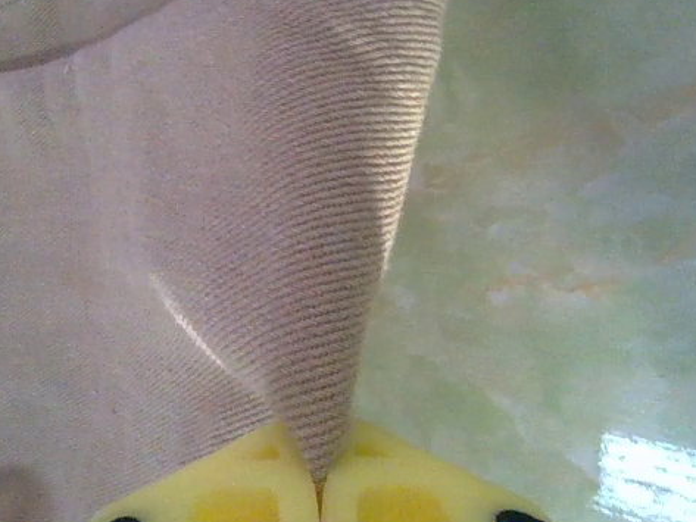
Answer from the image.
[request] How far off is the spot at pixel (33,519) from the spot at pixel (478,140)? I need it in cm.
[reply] Approx. 20.8 cm
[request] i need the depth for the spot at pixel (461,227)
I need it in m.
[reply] Approx. 0.178 m
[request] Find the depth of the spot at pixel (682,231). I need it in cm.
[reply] Approx. 14.8 cm
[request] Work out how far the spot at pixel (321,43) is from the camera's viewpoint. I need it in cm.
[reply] Approx. 11.1 cm
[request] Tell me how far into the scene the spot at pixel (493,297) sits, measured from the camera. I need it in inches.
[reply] Approx. 7.0 in
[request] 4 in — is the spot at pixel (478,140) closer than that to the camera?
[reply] No
